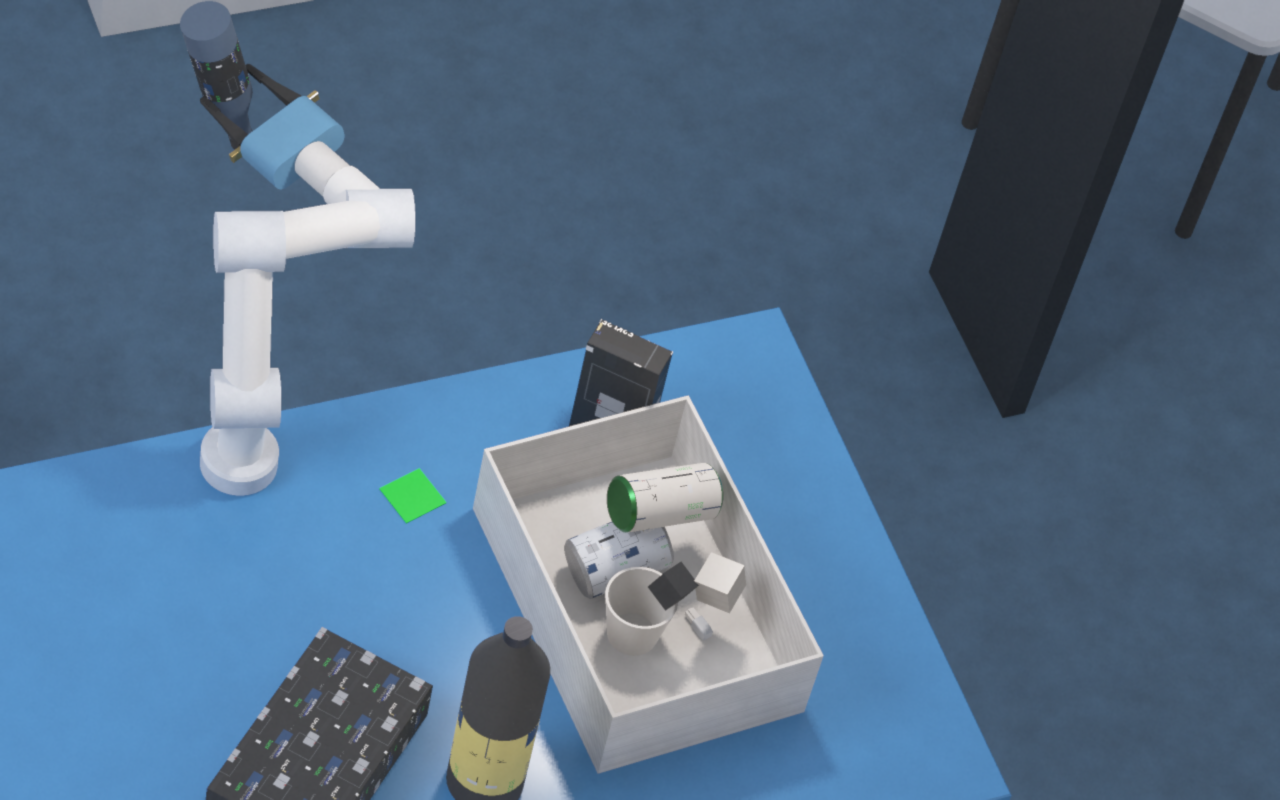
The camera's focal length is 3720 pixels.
**the depth at the block at (720, 582)? A rough figure will do. Tell me briefly.**
14 ft, roughly.

**How far does the surface at (1036, 310) lie from the point of view of this shot? A rough figure will do. Tell me briefly.**
The camera is 18 ft from the surface at (1036, 310).

**How far does the surface at (1130, 507) lie from the point of view of this shot? A rough figure will do. Tell me briefly.**
18 ft from the camera.

**If you measured straight from the tile at (412, 495) to the can at (614, 555) with a ruler, what would you get? A rough figure will do. Tell me briefly.**
1 ft

**Looking at this photo, what's the depth of the surface at (29, 206)? A rough figure will do. Tell me briefly.**
It's 18 ft away.

**For this image, determine the depth of the surface at (684, 441). A rough figure will do. Tell me briefly.**
Close to 14 ft.

**Relative to the camera, is the surface at (1012, 503) farther off than the cup at (635, 611)?**
yes

